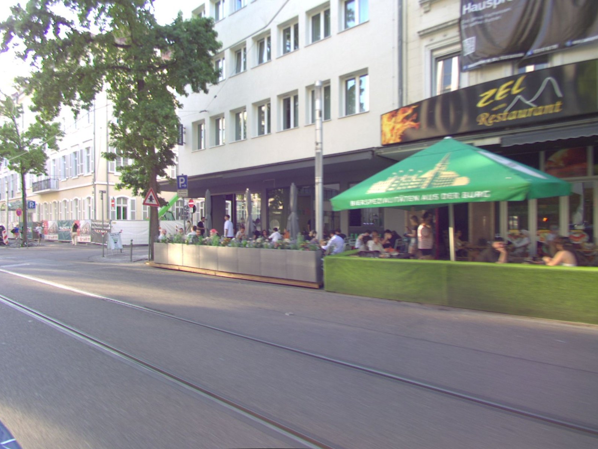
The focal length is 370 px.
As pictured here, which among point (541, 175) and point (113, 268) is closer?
point (541, 175)

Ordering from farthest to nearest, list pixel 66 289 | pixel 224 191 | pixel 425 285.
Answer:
pixel 224 191
pixel 66 289
pixel 425 285

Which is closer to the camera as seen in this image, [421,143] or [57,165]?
[421,143]

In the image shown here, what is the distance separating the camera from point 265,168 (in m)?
14.2

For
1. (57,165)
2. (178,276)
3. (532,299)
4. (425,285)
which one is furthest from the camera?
(57,165)

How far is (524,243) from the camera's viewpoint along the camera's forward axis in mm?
10684

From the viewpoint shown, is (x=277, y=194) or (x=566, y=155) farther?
(x=277, y=194)

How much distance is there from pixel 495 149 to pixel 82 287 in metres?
11.5

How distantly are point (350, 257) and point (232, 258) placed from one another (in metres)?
3.88

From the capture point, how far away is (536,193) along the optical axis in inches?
247

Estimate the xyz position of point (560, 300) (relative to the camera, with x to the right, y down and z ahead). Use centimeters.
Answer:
(415, 117, 625)

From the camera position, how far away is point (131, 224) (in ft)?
88.1

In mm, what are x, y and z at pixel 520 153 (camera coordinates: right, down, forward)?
(6430, -2020, 11356)

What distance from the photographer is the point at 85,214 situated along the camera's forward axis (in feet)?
99.8

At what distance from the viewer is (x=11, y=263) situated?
621 inches

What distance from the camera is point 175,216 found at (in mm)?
34501

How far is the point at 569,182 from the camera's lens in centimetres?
880

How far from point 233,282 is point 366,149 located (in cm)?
709

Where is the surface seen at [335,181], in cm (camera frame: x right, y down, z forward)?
(143, -169, 1516)

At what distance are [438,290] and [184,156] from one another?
17651 millimetres

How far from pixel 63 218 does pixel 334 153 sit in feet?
99.0

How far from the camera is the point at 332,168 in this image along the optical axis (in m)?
13.9

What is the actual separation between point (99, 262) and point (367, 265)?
1371cm
